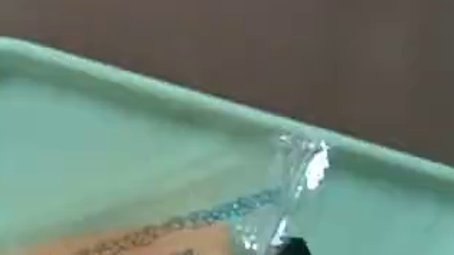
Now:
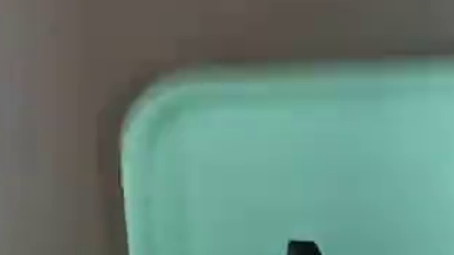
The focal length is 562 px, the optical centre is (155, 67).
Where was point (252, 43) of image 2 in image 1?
[136, 38]
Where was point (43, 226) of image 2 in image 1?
out of view
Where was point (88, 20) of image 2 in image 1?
out of view
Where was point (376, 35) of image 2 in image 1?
[313, 86]
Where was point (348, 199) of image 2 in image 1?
out of view
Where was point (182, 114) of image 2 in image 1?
out of view
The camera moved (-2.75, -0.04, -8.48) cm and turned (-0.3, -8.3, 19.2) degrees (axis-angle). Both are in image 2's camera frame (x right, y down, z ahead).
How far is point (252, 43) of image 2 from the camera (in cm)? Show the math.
Same point in image 1: (136, 38)
Lens distortion: small
With the camera's turn undone = (136, 38) rotated by (0.3, 8.3, -19.2) degrees = (207, 29)
Disparity in x = 207 - 252 = -45 px
Pixels from centre = 207 - 155 = 52 px
Depth = (focal length * move right - pixels from centre * move ahead) / disparity = (562 * (-2.75) - 52 * (-8.48)) / (-45) = (-1545.5 - (-440.96)) / (-45) = -1104.54 / (-45) = 24.5 cm
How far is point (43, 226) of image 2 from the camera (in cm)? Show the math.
Same point in image 1: out of view, so can't triangulate
Depth by eye: about 26.3 cm
